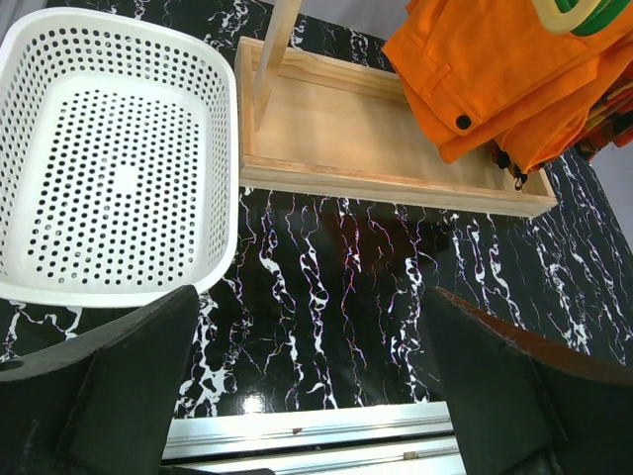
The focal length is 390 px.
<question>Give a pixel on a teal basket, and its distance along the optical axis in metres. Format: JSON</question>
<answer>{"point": null, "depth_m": null}</answer>
